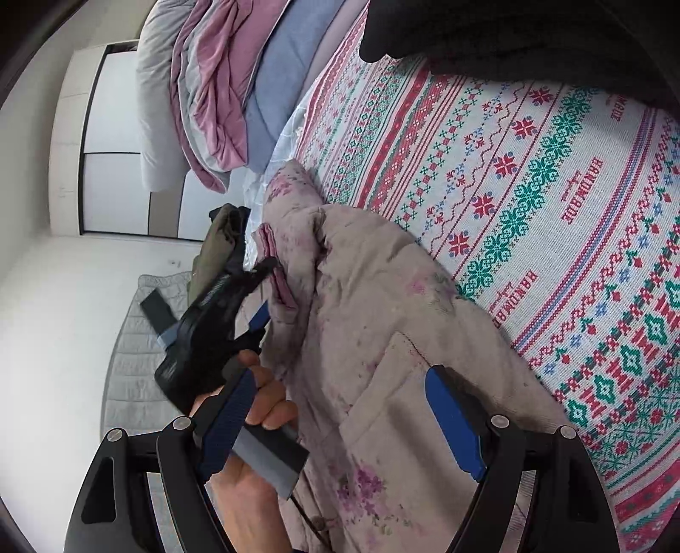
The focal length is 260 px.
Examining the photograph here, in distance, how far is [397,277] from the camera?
160 mm

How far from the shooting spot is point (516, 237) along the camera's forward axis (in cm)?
11.7

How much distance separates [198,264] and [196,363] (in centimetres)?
89.3

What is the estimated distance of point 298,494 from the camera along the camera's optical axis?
0.278 m

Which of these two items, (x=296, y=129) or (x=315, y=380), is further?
(x=296, y=129)

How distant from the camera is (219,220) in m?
0.899

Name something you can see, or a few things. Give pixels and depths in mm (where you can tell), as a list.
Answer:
- white wardrobe (115, 141)
- patterned bedspread (553, 192): 95 mm
- grey floor mat (128, 362): 948 mm

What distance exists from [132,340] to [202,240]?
4.192ft

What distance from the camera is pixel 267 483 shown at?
156 millimetres

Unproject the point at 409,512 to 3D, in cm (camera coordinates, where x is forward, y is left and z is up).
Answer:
(12.5, -4.5, -14.3)

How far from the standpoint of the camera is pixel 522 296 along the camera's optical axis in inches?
4.45

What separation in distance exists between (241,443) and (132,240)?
2.463 metres

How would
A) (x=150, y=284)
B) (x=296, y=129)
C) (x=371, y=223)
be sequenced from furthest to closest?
1. (x=150, y=284)
2. (x=296, y=129)
3. (x=371, y=223)

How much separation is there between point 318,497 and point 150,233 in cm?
243.9

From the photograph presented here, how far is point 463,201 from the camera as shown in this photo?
0.150 meters

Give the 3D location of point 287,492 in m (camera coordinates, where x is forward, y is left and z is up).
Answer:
(0.150, 0.040, -0.144)

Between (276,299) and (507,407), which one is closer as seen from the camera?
(507,407)

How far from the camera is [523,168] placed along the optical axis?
10.9 cm
